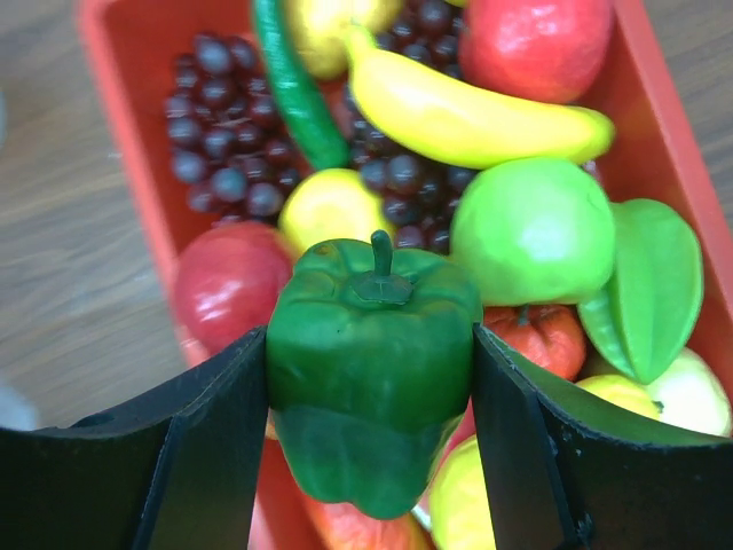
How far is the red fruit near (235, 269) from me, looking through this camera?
21.6 cm

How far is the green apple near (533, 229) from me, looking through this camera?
19.2 cm

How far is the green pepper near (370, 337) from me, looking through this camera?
11.9 cm

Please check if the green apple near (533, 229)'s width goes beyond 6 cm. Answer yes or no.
yes

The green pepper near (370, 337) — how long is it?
8.7 cm

